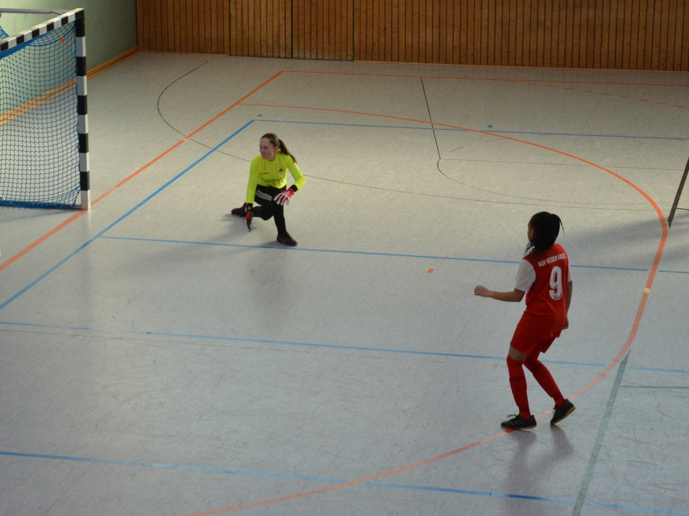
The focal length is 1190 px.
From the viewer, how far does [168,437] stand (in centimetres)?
742

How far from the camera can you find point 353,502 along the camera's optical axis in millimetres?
6708

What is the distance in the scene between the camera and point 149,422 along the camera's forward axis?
24.9 ft

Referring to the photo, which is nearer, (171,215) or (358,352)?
(358,352)

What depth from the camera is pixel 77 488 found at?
267 inches

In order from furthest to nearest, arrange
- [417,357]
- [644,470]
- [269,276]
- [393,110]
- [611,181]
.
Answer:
[393,110] → [611,181] → [269,276] → [417,357] → [644,470]

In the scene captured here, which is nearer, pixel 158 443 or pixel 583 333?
pixel 158 443

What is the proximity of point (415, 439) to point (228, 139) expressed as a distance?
7.68 metres

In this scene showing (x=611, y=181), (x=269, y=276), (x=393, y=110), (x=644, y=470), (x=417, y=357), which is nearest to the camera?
(x=644, y=470)

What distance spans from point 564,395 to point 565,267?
4.04 ft

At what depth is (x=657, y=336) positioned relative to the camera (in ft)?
29.3

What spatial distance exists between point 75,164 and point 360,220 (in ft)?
11.8

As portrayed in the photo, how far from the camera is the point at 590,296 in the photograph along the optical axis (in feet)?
31.7

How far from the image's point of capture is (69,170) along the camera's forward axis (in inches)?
515

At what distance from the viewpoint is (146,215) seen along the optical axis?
11648 millimetres

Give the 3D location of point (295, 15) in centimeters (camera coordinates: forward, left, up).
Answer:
(1912, 78, 393)

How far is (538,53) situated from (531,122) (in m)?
3.71

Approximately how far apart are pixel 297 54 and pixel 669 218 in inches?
359

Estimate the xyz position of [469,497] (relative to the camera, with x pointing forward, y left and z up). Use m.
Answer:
(6.78, -0.71, -1.36)

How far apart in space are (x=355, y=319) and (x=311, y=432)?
6.19 feet

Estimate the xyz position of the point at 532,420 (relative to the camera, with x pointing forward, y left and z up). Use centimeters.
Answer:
(752, -118, -102)

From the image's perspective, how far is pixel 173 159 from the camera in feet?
44.5

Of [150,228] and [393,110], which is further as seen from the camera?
[393,110]
